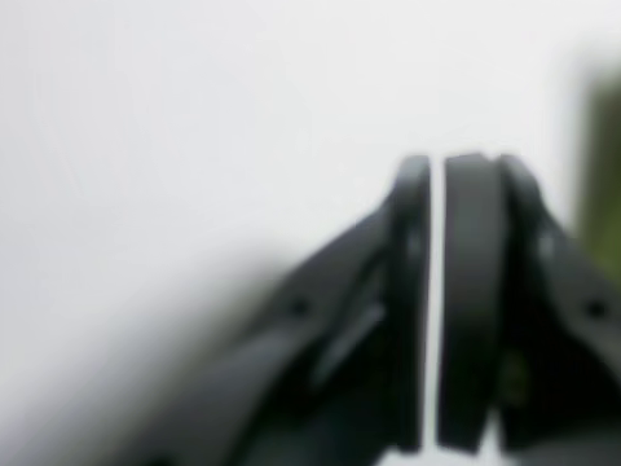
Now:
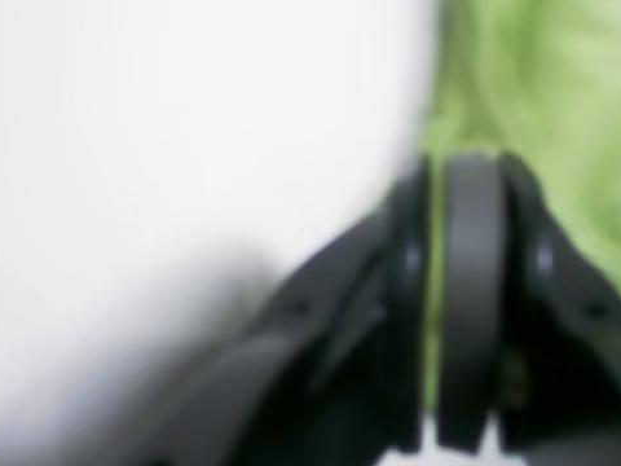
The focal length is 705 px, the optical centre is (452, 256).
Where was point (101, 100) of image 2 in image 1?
out of view
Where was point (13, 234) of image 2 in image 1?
[614, 7]
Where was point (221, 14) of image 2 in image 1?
out of view
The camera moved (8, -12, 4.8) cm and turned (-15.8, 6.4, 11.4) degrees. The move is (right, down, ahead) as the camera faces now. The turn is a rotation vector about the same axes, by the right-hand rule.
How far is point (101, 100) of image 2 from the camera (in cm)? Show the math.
In image 1: out of view, so can't triangulate
Estimated depth ≈ 12.5 cm
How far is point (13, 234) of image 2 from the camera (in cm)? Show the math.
In image 1: (614, 7)
Lens distortion: small
Without the rotation = (614, 7) rotated by (15.8, -6.4, -11.4) degrees = (471, -259)
Parallax in y = -259 - 234 = -493 px
Pixels from centre = -259 - 256 = -515 px
Depth = (focal length * move down - pixels from centre * move ahead) / parallax = (705 * (-12) - (-515) * 4.8) / (-493) = (-8460 - (-2472)) / (-493) = -5988 / (-493) = 12.1 cm
